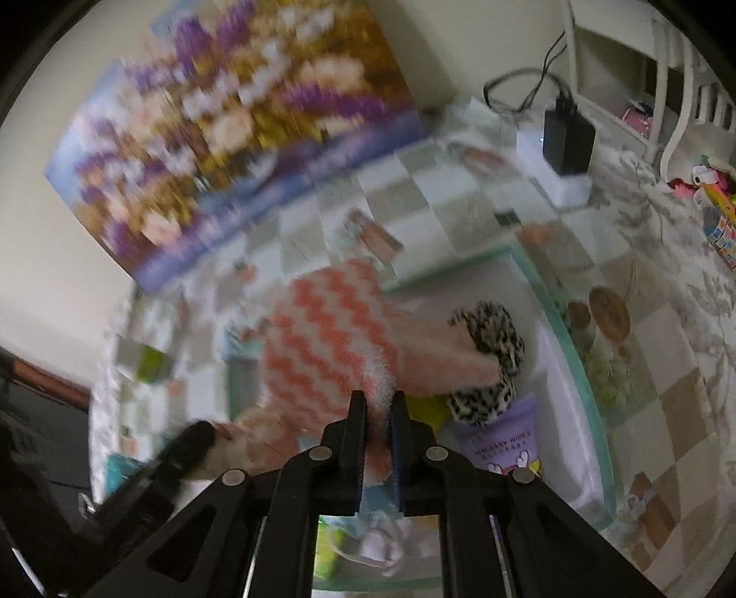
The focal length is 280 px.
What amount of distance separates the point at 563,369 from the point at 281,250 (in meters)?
0.336

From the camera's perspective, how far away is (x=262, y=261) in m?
0.349

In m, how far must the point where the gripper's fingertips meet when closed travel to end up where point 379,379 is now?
0.026

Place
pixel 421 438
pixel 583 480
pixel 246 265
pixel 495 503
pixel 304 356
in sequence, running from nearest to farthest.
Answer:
1. pixel 495 503
2. pixel 421 438
3. pixel 304 356
4. pixel 583 480
5. pixel 246 265

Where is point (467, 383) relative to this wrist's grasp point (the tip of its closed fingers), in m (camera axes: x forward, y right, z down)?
(0.006, 0.047, -0.006)

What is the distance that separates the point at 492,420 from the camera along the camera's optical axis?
158 mm

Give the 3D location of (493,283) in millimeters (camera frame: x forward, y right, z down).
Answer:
(228, 105, -35)

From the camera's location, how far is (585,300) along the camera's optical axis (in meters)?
0.196

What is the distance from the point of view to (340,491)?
2.59 inches

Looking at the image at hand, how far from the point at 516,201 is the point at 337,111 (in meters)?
0.257

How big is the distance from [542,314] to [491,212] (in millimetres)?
124

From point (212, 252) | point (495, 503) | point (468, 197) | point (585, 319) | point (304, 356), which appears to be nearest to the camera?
point (495, 503)

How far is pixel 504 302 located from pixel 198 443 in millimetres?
246

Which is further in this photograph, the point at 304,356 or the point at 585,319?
the point at 585,319

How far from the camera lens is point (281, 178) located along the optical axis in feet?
1.180

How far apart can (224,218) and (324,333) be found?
0.387m

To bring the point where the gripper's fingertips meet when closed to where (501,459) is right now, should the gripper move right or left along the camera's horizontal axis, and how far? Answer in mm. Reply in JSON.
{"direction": "right", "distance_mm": 84}

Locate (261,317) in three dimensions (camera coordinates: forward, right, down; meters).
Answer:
(0.311, -0.130, -0.008)

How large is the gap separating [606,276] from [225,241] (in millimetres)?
521

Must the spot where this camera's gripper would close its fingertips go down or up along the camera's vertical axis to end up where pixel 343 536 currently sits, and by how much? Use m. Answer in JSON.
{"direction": "down", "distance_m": 0.126}

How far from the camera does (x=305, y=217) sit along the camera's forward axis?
0.353 m

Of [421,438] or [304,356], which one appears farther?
[304,356]

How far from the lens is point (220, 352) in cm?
31.6

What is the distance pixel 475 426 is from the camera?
0.581ft

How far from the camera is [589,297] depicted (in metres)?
0.195

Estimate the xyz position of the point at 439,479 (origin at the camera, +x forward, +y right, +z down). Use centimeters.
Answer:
(7.0, 1.9, 4.4)

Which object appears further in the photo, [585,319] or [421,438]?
[585,319]
